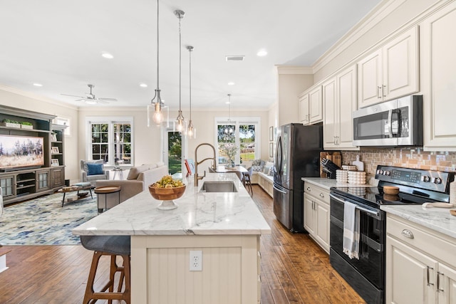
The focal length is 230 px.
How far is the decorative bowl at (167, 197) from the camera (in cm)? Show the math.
Edges: (148, 189), (185, 189)
Actual size: about 25.2 cm
Size in the image = 185 - 148 = 37 px
Depth = focal length * actual size / size in the image = 230 * 25.2 / 37 = 156.6 cm
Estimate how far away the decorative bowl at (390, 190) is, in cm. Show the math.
Edges: (383, 189), (399, 191)
Actual size: about 14.8 cm
Size in the image = sqrt((399 - 383)^2 + (191 - 189)^2) = 16 px
Depth = focal length * actual size / size in the image = 230 * 14.8 / 16 = 212.8 cm
